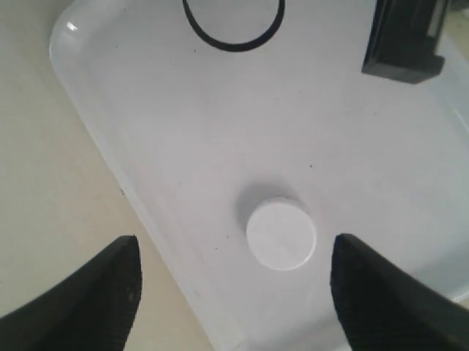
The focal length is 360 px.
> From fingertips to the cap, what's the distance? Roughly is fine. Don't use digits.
one hundred millimetres
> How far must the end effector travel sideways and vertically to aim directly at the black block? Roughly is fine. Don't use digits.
right: forty-nine millimetres, up: sixty-eight millimetres
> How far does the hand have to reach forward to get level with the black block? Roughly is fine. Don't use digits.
thirteen millimetres
